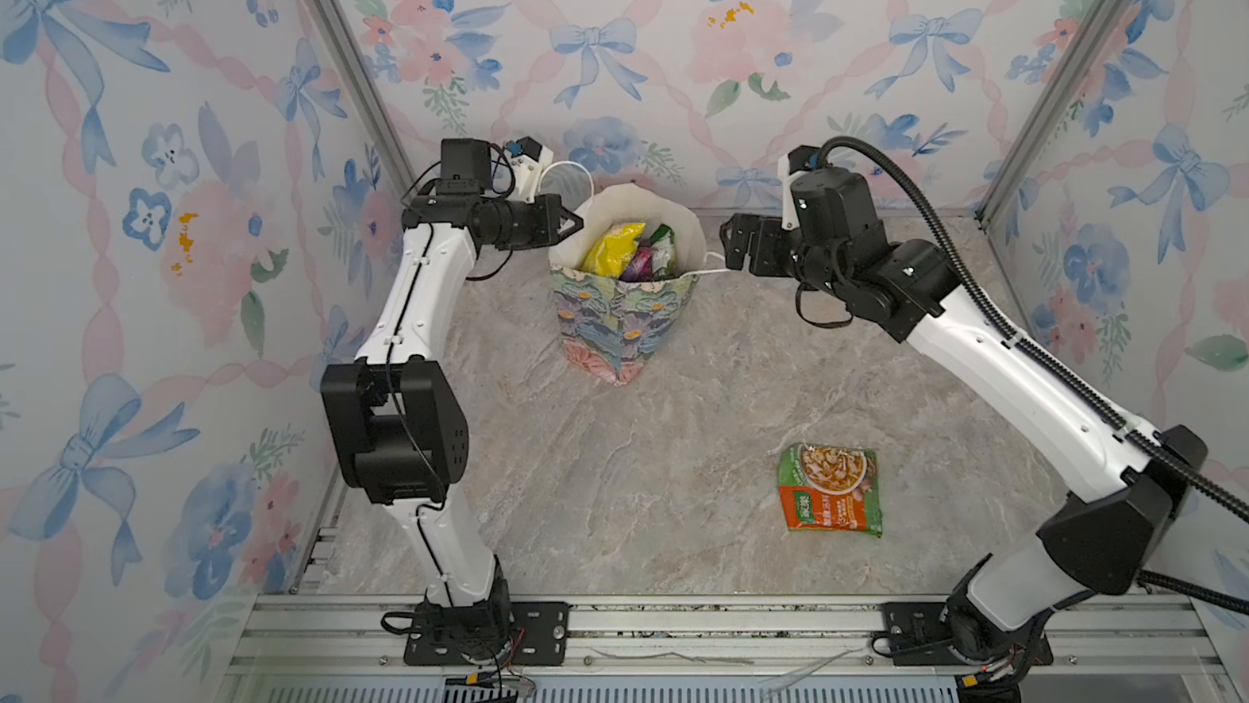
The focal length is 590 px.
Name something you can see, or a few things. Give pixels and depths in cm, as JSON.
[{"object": "yellow snack packet", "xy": [611, 256], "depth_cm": 86.0}, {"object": "floral paper gift bag", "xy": [612, 329], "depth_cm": 87.4}, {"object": "green snack packet", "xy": [663, 242], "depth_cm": 94.0}, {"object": "purple Fox's berries bag", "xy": [640, 269], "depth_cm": 89.3}, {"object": "orange green cereal packet", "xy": [821, 488], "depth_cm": 86.7}, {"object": "aluminium rail frame", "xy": [291, 658], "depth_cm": 73.8}]
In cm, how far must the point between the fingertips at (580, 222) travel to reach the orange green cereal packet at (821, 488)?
52.5
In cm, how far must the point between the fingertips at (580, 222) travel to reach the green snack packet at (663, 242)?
14.1
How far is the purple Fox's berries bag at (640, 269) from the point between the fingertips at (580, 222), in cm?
11.3
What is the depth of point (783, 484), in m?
0.874
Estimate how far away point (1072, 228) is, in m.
1.019
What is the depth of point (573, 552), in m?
0.822
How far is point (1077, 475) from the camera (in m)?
0.447
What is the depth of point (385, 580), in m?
0.799
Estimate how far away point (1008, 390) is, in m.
0.469
